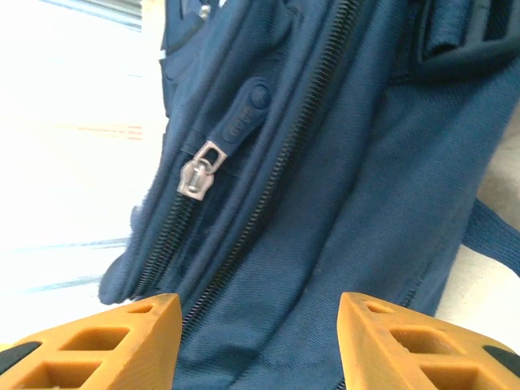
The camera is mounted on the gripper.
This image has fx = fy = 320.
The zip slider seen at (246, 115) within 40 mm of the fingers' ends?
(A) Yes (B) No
B
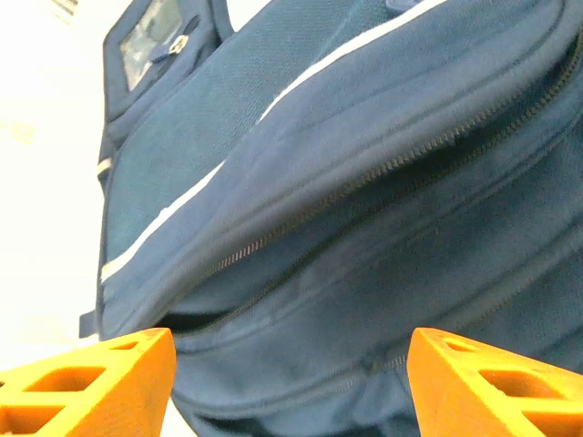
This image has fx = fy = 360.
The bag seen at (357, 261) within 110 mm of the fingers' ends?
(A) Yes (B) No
A
